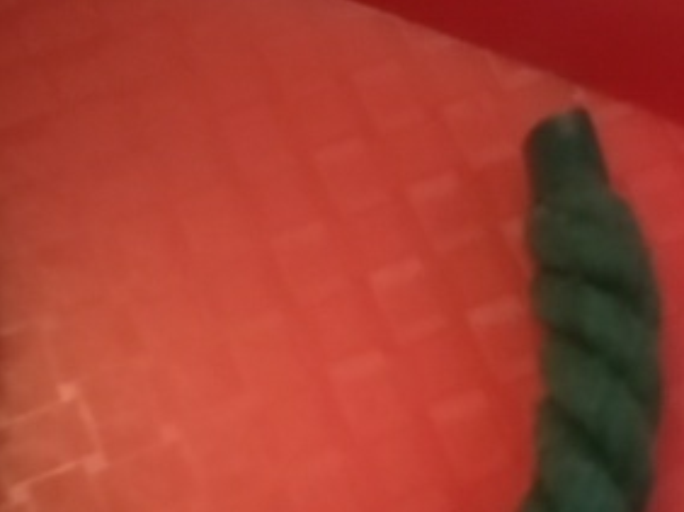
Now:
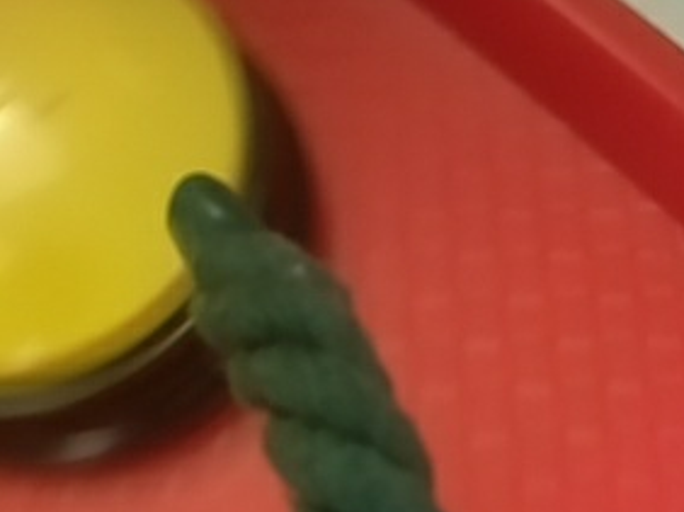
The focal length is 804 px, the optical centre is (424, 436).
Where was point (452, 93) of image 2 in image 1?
out of view
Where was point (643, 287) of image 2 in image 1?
[471, 157]
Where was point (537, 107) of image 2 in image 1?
out of view
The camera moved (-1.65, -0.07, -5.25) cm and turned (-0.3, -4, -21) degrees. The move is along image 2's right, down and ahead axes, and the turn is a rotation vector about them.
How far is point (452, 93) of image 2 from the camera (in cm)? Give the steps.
Match in image 1: out of view, so can't triangulate
Depth by eye ≈ 14.7 cm
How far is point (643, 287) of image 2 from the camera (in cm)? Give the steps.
Match in image 1: (471, 157)
Lens distortion: small
With the camera's turn undone = (471, 157) rotated by (0.3, 4, 21) degrees = (626, 195)
Disparity in y = 195 - 287 = -92 px
Pixels from centre = 195 - 436 = -241 px
Depth = (focal length · move down - pixels from centre · move ahead) / disparity = (804 · (-0.07) - (-241) · (-5.25)) / (-92) = (-56.28 - 1265.25) / (-92) = -1321.53 / (-92) = 14.4 cm
